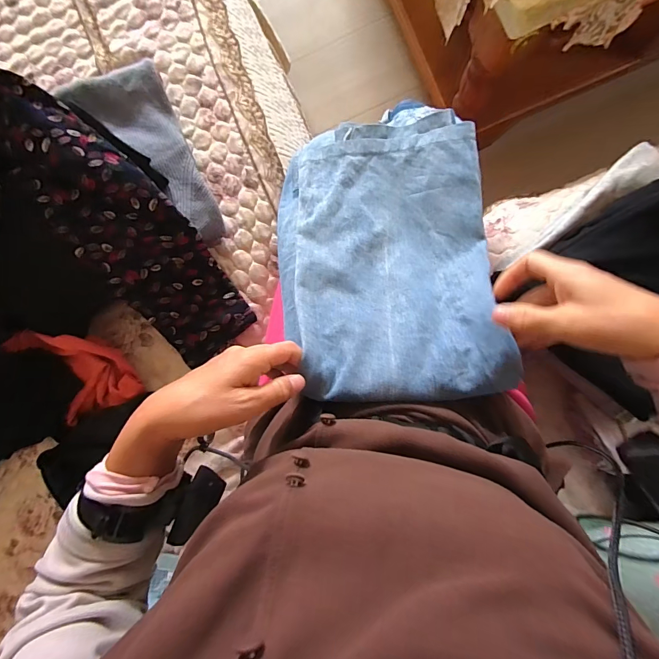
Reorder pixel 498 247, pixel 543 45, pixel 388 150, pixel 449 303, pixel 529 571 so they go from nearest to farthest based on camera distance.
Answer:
1. pixel 529 571
2. pixel 449 303
3. pixel 388 150
4. pixel 498 247
5. pixel 543 45

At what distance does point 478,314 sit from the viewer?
1.150 feet

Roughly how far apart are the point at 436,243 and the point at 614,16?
46.0 cm

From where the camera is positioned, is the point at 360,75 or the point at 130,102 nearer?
the point at 130,102

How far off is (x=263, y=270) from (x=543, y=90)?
70.1cm

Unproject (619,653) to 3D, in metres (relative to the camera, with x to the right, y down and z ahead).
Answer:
(0.131, 0.146, 0.165)

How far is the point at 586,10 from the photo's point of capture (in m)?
0.494

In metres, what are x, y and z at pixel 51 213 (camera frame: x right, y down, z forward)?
(-0.328, -0.136, 0.435)

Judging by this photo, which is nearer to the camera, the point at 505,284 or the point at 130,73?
the point at 505,284

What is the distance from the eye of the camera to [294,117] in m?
0.612

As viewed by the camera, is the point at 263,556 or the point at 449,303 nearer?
the point at 263,556

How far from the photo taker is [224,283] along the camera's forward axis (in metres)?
0.518

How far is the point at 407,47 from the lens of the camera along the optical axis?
2.772 ft

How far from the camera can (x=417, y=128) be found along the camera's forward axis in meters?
0.464

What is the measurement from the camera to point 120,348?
0.554 meters

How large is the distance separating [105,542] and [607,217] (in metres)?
0.580

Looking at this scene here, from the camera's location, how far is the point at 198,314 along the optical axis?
1.663 feet

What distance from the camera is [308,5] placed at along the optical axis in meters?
0.989

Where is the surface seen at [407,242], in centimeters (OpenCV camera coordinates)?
(9.1, -10.2, 43.3)

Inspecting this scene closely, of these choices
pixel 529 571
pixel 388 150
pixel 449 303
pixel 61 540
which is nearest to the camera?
pixel 529 571

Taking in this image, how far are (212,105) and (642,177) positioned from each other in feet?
1.880

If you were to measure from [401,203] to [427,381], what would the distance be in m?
0.231

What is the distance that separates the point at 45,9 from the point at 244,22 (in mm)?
312
